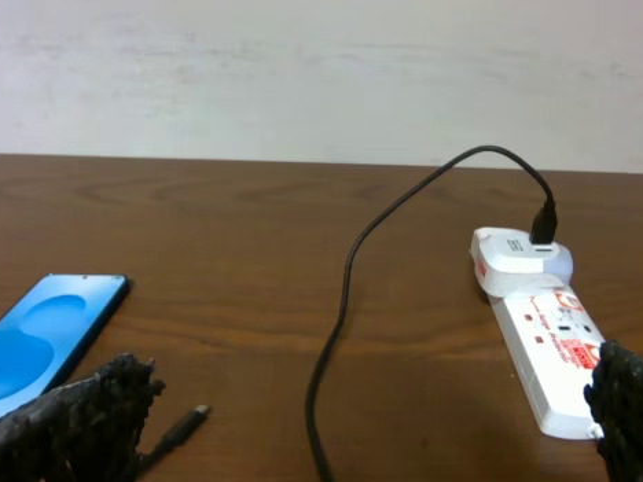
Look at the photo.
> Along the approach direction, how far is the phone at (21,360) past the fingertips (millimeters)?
around 163 millimeters
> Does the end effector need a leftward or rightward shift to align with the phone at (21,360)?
left
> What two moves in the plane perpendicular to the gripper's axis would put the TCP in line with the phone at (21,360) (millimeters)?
231 millimeters to the left; 132 millimeters down
